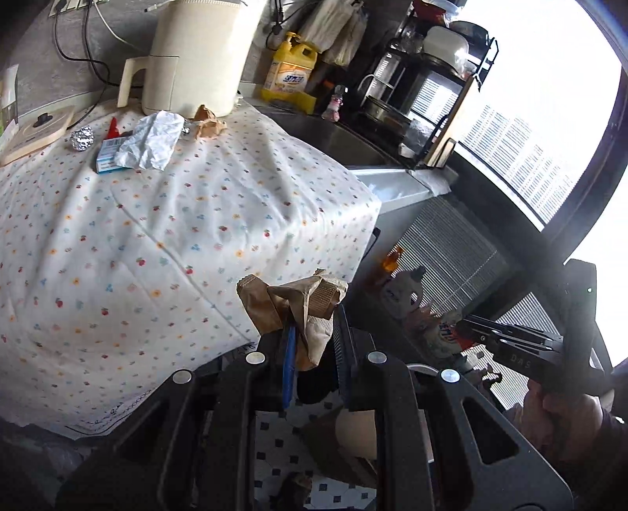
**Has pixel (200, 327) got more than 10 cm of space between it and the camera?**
yes

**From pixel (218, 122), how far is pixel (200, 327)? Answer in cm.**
Best guess: 31.3 cm.

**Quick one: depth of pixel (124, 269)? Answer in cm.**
It's roughly 15.6 cm from the lens.

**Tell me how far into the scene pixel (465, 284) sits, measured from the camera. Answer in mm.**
Its depth is about 815 mm.

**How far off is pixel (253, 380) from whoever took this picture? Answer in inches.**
Roughly 2.6 in.

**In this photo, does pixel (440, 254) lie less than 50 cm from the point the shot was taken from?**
no

